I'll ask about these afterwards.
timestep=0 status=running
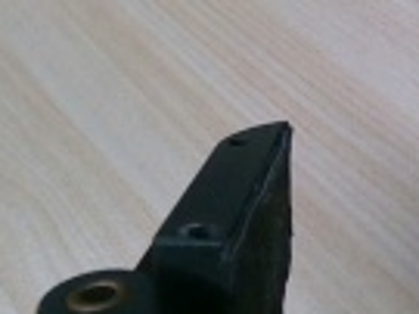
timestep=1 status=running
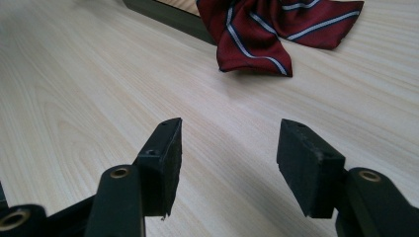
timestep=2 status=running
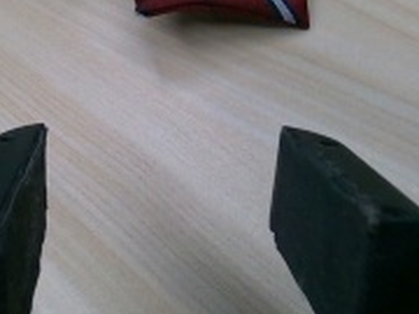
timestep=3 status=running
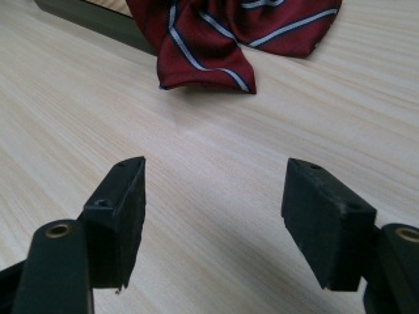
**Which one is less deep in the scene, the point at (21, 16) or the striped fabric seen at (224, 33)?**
striped fabric seen at (224, 33)

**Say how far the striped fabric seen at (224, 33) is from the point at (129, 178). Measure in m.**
0.15

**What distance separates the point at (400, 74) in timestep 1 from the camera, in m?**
0.15

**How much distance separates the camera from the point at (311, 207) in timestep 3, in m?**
0.08

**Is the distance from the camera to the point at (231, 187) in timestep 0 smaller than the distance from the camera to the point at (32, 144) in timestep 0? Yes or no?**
yes

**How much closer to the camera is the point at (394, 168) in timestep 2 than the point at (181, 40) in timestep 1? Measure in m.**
0.08

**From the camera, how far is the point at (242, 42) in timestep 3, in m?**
0.20

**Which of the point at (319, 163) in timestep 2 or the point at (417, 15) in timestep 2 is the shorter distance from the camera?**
point at (319, 163) in timestep 2

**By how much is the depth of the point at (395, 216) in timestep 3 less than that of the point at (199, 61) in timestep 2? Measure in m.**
0.04

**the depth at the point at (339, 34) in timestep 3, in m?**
0.20

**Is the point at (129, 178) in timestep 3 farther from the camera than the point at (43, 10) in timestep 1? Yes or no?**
no

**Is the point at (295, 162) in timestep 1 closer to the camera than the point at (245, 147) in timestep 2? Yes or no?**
yes

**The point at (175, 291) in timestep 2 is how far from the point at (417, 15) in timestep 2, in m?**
0.12

